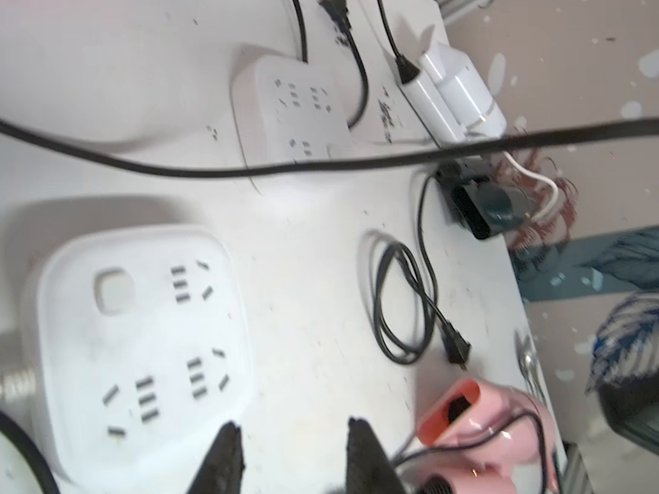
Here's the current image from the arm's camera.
Plotting raw top-origin pixel (x, y) centers on a standard y-up chart, which point sits nearer the chart's bottom, the white power strip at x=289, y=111 or the back pink blow dryer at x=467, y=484?
the white power strip
Along the camera's left-right direction, which way would the white power strip have to move to get closer to the back pink blow dryer: right or left?
right
If the robot turns its camera a little to the right, does the back pink blow dryer move toward the middle of the view?
yes
In pixel coordinates with the origin at the top-left and y increasing downward, which has the smaller y value: the white power strip or the back pink blow dryer?
the white power strip
